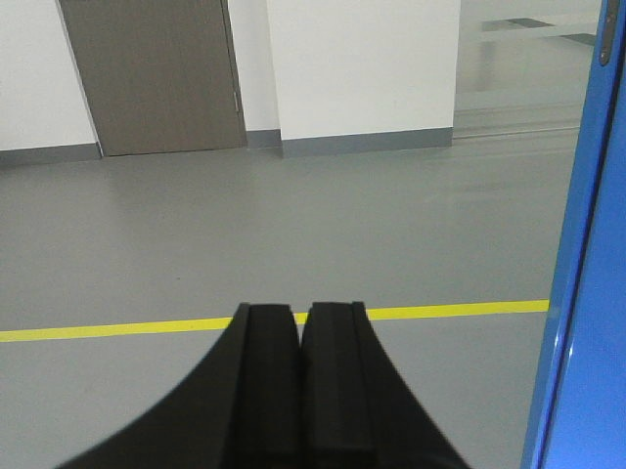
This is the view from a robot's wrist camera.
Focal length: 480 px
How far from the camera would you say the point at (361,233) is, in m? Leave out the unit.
1.939
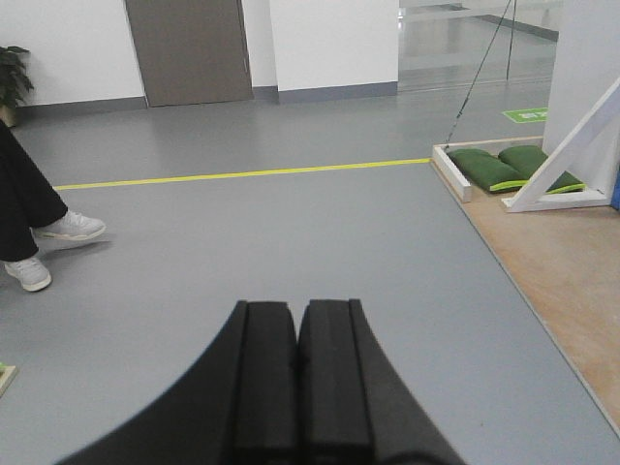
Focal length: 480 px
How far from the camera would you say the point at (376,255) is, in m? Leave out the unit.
1.756
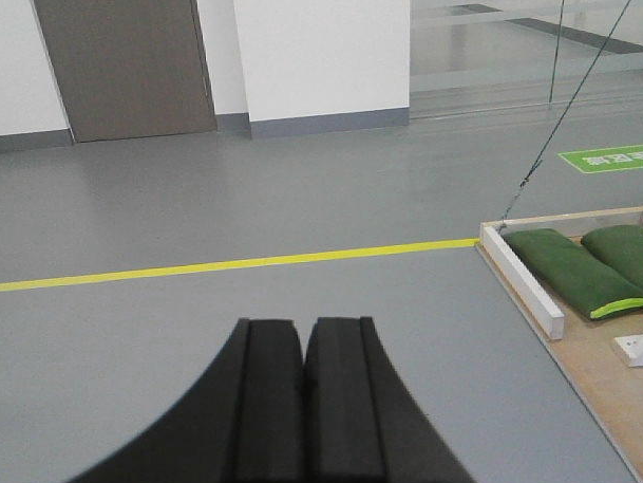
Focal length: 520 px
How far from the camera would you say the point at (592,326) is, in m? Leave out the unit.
1.415
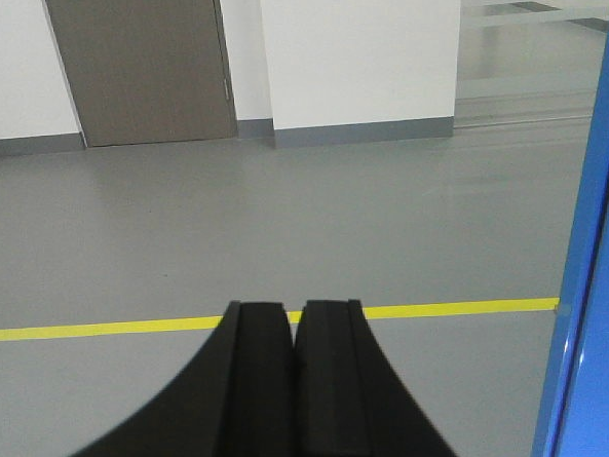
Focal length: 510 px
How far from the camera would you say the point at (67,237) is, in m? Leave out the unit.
2.062
